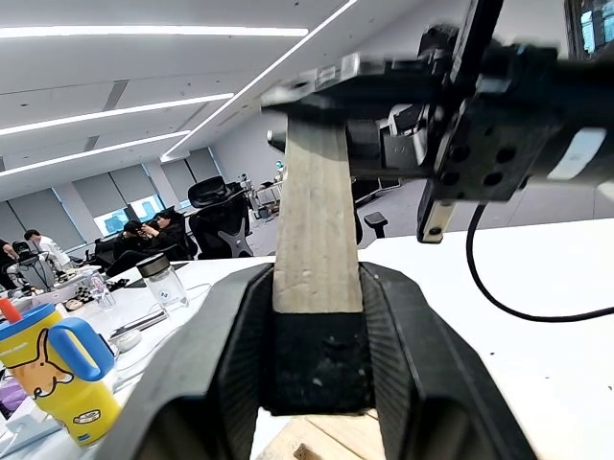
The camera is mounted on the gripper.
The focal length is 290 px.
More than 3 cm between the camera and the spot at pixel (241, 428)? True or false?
true
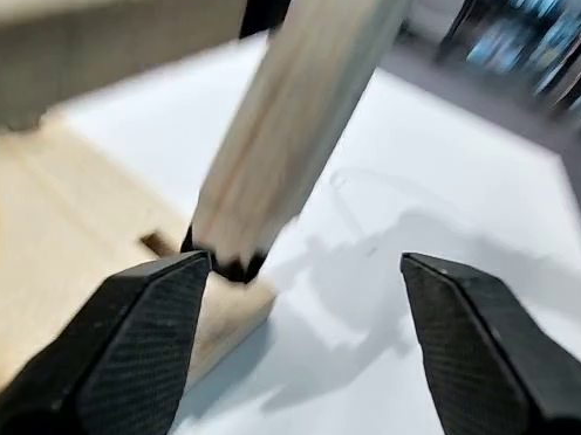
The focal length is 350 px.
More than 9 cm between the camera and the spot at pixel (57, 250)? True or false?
true
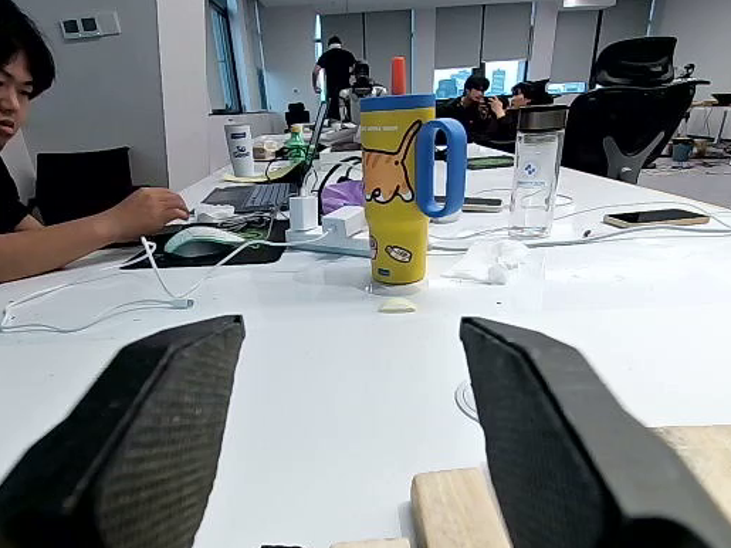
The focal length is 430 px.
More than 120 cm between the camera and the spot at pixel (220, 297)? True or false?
false
